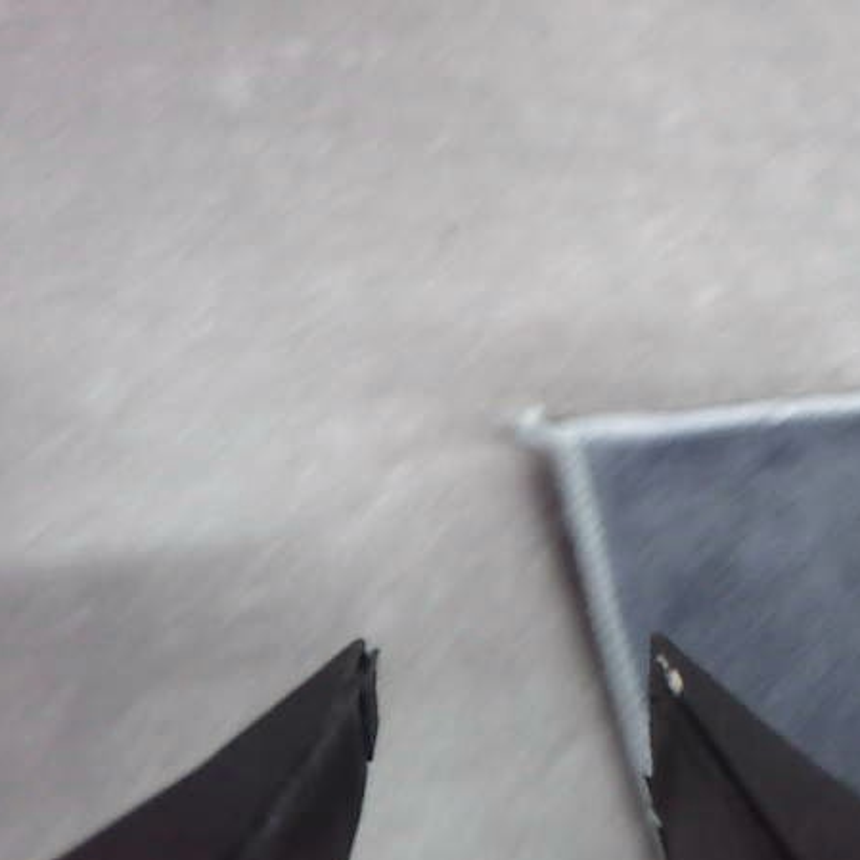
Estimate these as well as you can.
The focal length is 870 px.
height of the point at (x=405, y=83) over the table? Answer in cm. 0.0 centimetres.
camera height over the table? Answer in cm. 24.1 centimetres.
